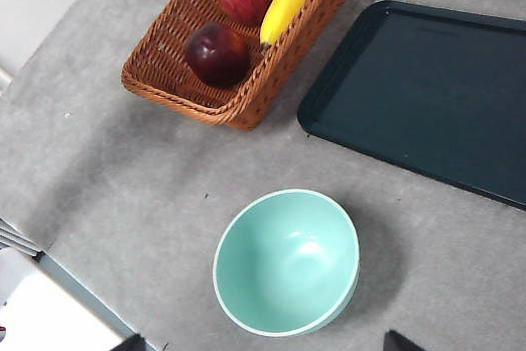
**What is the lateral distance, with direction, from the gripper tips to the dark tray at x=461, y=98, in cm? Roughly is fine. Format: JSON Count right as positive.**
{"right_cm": 17}

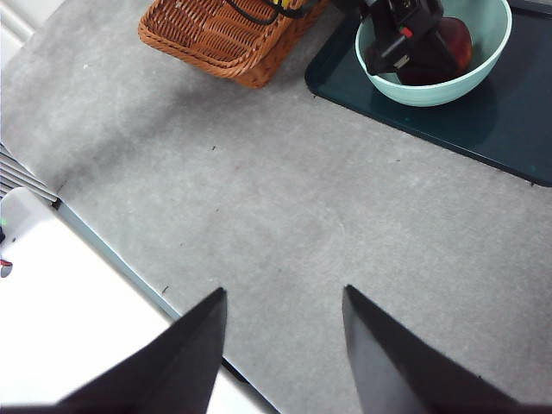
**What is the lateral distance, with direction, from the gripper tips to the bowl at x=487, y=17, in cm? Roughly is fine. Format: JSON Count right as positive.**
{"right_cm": 17}

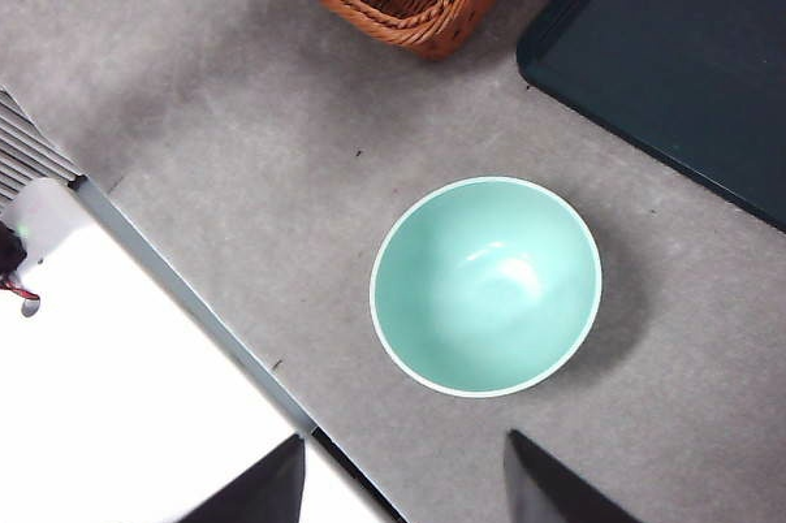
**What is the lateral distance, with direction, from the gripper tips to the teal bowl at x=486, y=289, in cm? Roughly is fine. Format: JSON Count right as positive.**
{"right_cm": 5}

